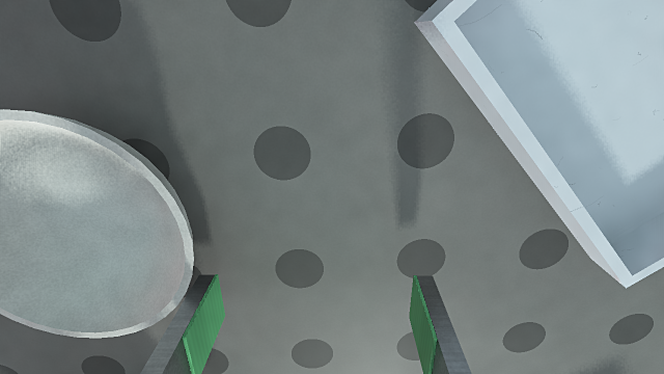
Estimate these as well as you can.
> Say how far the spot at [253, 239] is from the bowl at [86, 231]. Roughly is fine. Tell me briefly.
About 7 cm apart.
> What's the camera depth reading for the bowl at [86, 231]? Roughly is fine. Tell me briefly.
The camera is 14 cm from the bowl at [86, 231].
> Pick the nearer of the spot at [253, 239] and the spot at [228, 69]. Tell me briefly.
Pretty sure it's the spot at [228, 69].
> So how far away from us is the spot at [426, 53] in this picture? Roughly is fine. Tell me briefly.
Depth: 12 cm.
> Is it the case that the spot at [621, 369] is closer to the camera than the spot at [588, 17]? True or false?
False
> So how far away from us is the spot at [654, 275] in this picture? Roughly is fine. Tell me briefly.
Close to 16 cm.
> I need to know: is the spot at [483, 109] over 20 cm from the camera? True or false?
False
